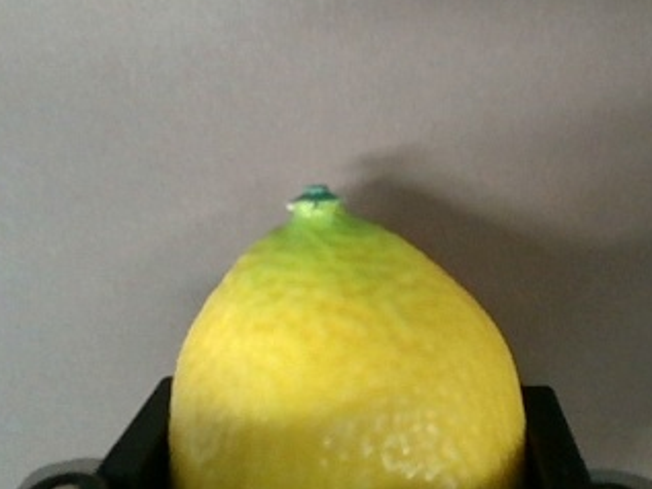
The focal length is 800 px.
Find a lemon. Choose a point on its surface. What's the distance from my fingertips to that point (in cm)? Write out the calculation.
Where the fingertips would meet: pixel (357, 441), depth ~ 16.4 cm
Lemon: pixel (348, 420), depth ~ 11.8 cm
Forward = object depth - fingertip depth = 11.8 - 16.4 = -4.6 cm
Right of the fingertips ~ 0.2 cm
Down from the fingertips ~ -2.1 cm
Straight-line distance = sqrt(forward**2 + right**2 + down**2) = sqrt((-4.6)**2 + 0.2**2 + (-2.1)**2) = 5.1 cm
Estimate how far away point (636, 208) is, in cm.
15.0
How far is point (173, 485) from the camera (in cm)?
12.8
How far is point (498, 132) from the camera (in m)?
0.15
